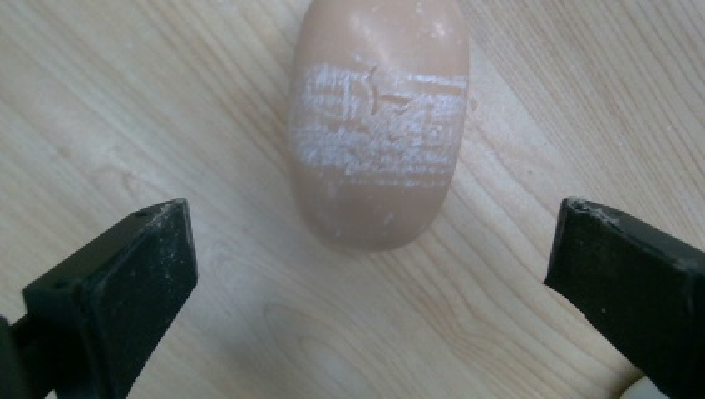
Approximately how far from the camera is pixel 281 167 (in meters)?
0.14

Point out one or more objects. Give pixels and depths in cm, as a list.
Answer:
- soap (378, 125): 10.9 cm

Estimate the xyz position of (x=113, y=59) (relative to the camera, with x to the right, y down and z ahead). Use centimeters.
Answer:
(-8.4, -5.0, 12.7)

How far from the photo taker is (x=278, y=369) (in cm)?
16.2

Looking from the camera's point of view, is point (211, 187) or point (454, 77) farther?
point (211, 187)

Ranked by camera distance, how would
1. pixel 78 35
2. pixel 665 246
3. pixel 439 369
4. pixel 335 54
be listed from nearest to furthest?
pixel 665 246
pixel 335 54
pixel 78 35
pixel 439 369

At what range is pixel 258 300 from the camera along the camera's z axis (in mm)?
153

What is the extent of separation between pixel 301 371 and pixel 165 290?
105mm

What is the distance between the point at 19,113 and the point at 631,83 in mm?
227

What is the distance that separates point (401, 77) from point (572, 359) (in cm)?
15.3

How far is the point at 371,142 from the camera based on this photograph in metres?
0.11

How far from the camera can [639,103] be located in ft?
0.45

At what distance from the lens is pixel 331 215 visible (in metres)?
0.12

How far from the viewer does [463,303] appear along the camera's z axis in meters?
0.16

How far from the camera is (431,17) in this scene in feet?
0.35

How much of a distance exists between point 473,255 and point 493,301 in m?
0.02

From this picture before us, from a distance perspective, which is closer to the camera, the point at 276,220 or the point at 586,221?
the point at 586,221

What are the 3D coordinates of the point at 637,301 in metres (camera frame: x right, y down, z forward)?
(0.054, 0.019, 0.067)
